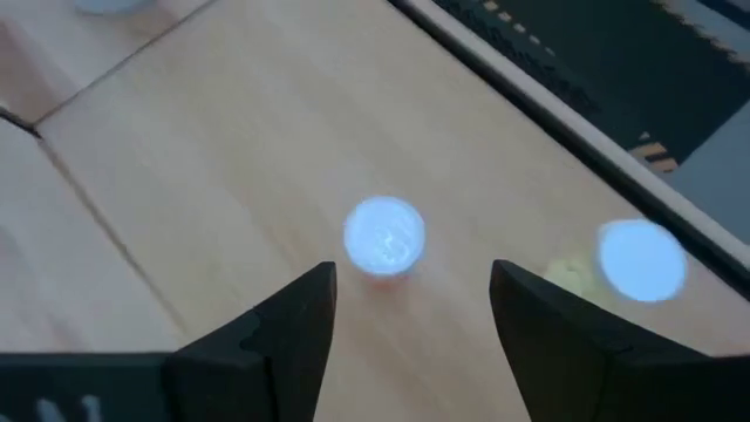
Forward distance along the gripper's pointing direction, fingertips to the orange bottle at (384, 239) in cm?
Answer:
approximately 1.4 centimetres
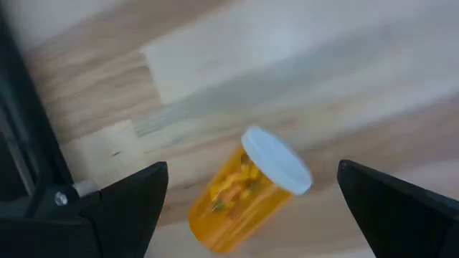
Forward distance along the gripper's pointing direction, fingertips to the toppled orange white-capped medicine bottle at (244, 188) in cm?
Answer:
approximately 1.3 centimetres
